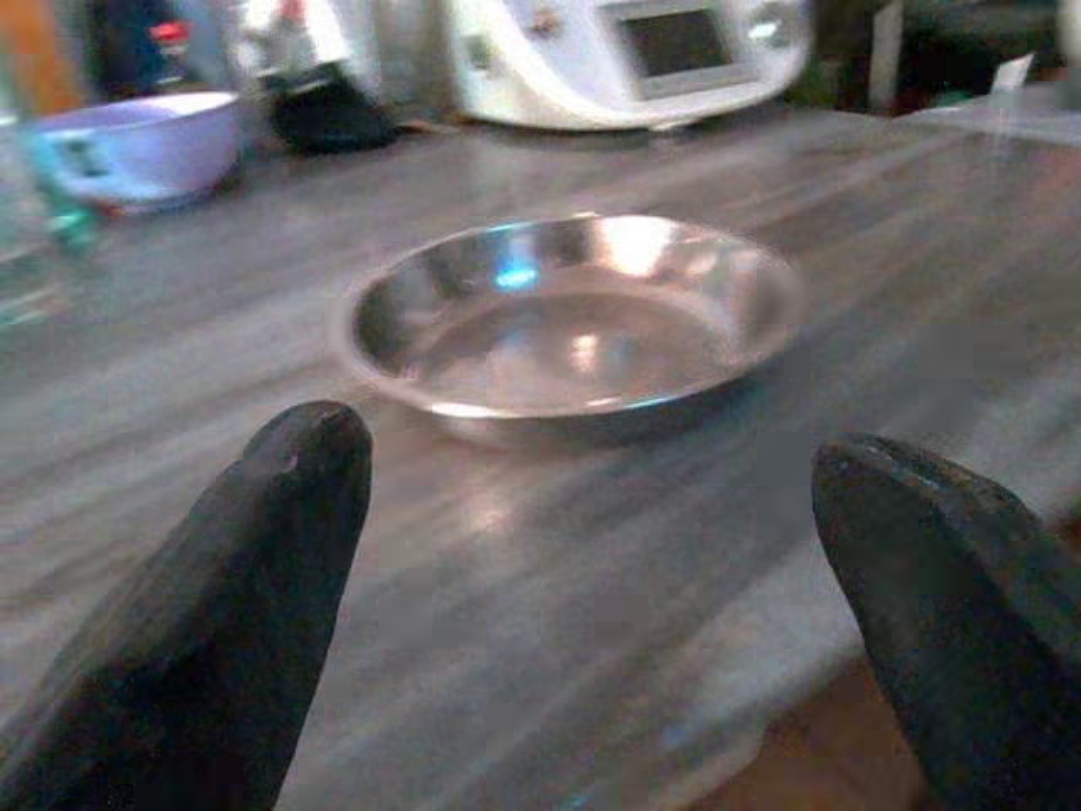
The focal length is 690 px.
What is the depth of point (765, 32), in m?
0.534
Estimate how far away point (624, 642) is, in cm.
14.1
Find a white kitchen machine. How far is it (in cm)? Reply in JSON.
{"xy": [561, 63], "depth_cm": 48.2}
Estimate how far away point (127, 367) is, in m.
0.270
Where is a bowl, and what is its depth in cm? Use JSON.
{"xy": [592, 328], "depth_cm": 25.1}
